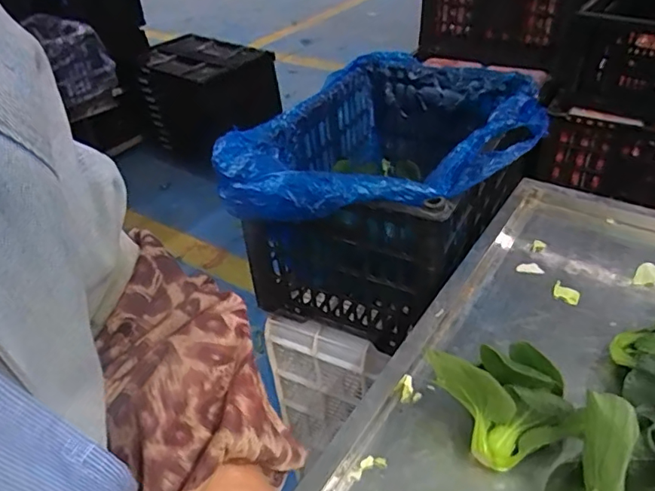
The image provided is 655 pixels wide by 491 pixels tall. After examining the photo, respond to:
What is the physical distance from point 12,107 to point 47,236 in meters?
0.046

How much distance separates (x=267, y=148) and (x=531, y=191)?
0.375 metres

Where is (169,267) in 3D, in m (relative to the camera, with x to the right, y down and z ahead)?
(-0.100, 0.014, 0.339)

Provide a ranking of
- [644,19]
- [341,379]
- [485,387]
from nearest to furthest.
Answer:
[485,387] → [341,379] → [644,19]

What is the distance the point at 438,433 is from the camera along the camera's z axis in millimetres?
454

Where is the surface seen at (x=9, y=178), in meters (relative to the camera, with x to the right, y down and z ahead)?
(-0.110, -0.023, 0.186)

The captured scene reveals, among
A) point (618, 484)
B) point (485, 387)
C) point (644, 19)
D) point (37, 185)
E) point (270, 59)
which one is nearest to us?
point (37, 185)

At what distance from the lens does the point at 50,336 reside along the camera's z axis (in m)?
0.208

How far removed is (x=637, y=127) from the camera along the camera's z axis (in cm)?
121.7

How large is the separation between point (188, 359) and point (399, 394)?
9.32 inches

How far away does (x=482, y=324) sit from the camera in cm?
54.6

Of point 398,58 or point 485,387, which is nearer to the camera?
point 485,387

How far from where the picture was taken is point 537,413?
39.4 cm

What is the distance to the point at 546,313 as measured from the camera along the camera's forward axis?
552 mm

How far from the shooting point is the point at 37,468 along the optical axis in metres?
0.177

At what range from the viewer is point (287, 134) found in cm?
82.7

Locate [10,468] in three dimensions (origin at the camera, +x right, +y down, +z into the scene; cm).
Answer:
(-10.0, 7.0, 16.9)

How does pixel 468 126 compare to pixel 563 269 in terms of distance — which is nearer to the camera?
pixel 563 269

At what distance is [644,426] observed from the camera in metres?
0.366

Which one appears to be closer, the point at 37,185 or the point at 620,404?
the point at 37,185

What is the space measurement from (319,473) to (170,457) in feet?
0.607

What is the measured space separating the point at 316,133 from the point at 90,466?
78.3cm

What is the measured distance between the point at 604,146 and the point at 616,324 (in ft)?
2.926
